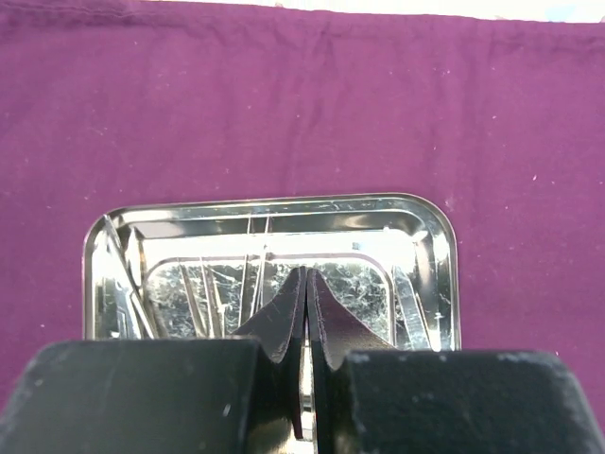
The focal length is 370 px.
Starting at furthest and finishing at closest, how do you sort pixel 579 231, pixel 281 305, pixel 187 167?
pixel 187 167 > pixel 579 231 > pixel 281 305

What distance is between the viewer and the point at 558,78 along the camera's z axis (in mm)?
222

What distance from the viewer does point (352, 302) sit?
9.20 inches

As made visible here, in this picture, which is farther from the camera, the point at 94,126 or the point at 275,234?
the point at 94,126

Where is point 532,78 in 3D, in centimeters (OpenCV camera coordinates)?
(13.6, -9.4, 22.4)

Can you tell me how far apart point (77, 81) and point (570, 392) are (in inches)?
13.20

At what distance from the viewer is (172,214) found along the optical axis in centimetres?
25.5

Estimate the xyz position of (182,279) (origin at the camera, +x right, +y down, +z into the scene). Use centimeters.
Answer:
(-8.6, 3.2, 25.2)

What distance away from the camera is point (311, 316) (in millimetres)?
94

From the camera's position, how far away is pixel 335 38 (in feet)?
0.80

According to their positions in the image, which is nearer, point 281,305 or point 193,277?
point 281,305

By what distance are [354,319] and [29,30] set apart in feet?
1.12

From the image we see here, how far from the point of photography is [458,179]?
227mm

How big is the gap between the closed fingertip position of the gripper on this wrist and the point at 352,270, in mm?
90

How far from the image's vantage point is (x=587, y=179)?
0.22 metres

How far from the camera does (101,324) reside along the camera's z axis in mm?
257

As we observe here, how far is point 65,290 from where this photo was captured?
26.7 cm

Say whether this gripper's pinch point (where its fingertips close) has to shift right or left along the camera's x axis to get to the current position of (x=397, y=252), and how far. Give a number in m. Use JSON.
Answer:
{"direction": "right", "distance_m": 0.055}

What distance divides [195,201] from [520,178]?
0.21m

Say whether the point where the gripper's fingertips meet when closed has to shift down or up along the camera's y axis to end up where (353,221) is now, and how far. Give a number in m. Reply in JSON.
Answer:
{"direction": "up", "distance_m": 0.025}

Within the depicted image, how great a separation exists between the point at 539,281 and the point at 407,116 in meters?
0.13

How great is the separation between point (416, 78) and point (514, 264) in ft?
0.43

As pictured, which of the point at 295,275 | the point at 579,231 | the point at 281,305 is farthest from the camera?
the point at 579,231

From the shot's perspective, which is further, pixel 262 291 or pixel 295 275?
pixel 262 291

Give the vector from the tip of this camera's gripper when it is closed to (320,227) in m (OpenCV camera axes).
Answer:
(0.008, -0.021, 0.090)

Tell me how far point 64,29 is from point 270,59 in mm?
164

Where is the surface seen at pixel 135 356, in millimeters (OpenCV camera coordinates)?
(-16, 11, 33)
